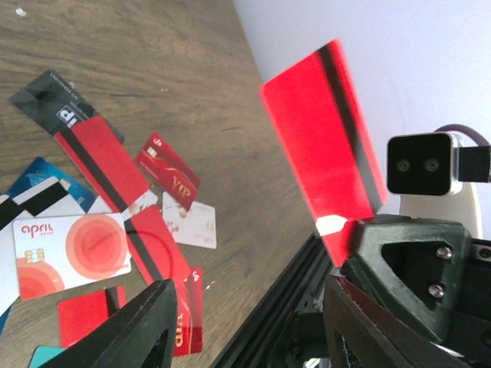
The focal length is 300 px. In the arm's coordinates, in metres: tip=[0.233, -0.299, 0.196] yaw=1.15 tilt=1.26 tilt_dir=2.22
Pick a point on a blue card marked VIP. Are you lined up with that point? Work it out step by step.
Blue card marked VIP: pixel (41, 169)
Where the gripper would land if it went straight down: (0, 334)
Error right in the image ≈ -0.017 m (measured in the arm's xy plane; from this camera angle, the point appears right of the landing spot)
Error up in the image ≈ 0.114 m
Image right, in the arm's axes = (cos(yaw), sin(yaw)) = (cos(1.15), sin(1.15)) = (0.408, 0.913)
Image up, in the arm's axes = (-sin(yaw), cos(yaw)) = (-0.913, 0.408)
Move = error right × image right + error up × image up = -0.017 × (0.408, 0.913) + 0.114 × (-0.913, 0.408) = (-0.111, 0.031) m
New position = tip + move = (0.233, -0.299) + (-0.111, 0.031) = (0.122, -0.268) m
Length of the move = √((-0.111)² + 0.031²) = 0.115 m
Lined up (within 0.02 m)? 0.115 ≥ 0.02, so no
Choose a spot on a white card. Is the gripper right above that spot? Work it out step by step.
White card: pixel (193, 228)
Where the gripper would land if it went straight down: (0, 334)
Error right in the image ≈ 0.150 m
Error up in the image ≈ 0.125 m
Image right, in the arm's axes = (cos(yaw), sin(yaw)) = (cos(1.15), sin(1.15)) = (0.408, 0.913)
Image up, in the arm's axes = (-sin(yaw), cos(yaw)) = (-0.913, 0.408)
Move = error right × image right + error up × image up = 0.150 × (0.408, 0.913) + 0.125 × (-0.913, 0.408) = (-0.053, 0.188) m
New position = tip + move = (0.233, -0.299) + (-0.053, 0.188) = (0.180, -0.111) m
Length of the move = √((-0.053)² + 0.188²) = 0.195 m
Lined up (within 0.02 m)? 0.195 ≥ 0.02, so no
